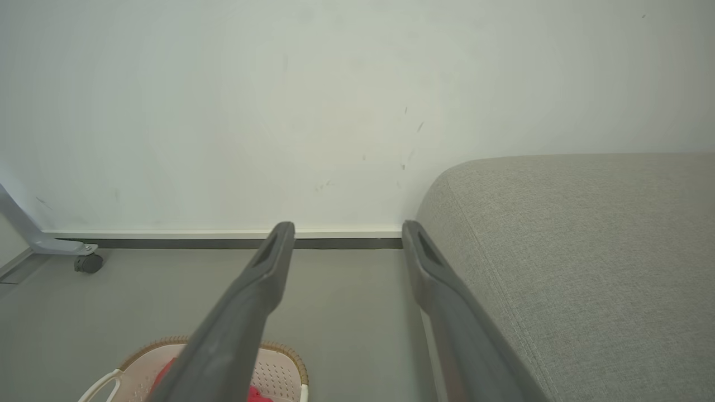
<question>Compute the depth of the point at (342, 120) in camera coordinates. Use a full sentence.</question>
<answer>The point at (342, 120) appears at a camera distance of 22.4 inches.</answer>
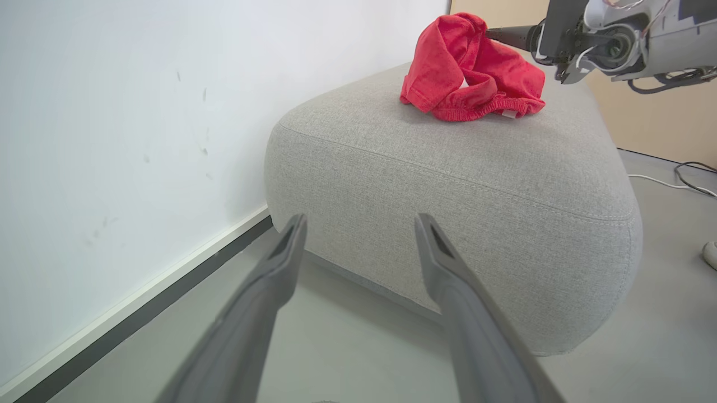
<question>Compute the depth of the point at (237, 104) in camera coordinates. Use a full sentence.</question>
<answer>The point at (237, 104) appears at a camera distance of 19.9 inches.</answer>
